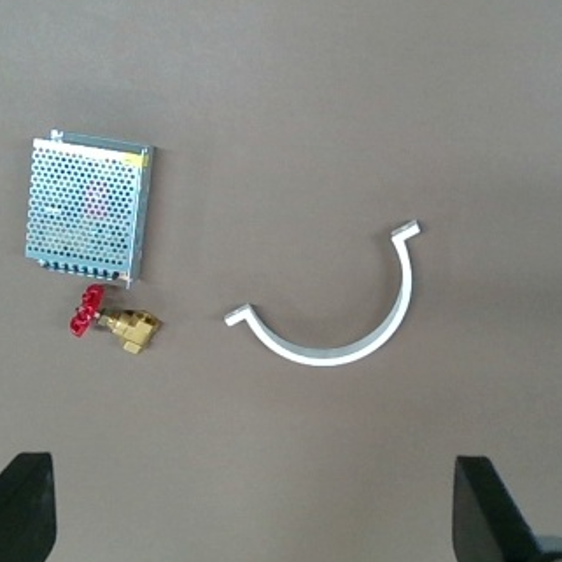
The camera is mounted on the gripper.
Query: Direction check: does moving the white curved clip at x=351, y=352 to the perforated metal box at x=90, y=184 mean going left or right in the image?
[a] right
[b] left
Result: b
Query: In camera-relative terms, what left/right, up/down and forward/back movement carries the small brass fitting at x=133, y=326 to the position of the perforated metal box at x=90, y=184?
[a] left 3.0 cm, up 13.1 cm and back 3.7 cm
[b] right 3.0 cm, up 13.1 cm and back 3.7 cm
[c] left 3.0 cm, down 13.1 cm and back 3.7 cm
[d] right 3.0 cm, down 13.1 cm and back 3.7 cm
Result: a
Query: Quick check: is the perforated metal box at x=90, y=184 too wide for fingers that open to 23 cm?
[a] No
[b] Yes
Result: a
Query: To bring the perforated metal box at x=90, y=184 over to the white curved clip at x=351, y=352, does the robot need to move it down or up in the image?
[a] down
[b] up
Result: a
